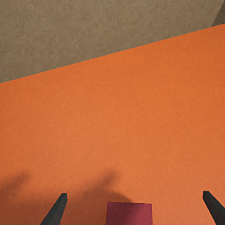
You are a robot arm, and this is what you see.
**How far forward along the gripper's axis does the block @ 128,222 sit relative to the gripper's fingertips? [centimeters] Round it.**
2 centimetres.

**I want to point straight at the block @ 128,222. In my camera view, up or down?
(A) down (B) up**
A

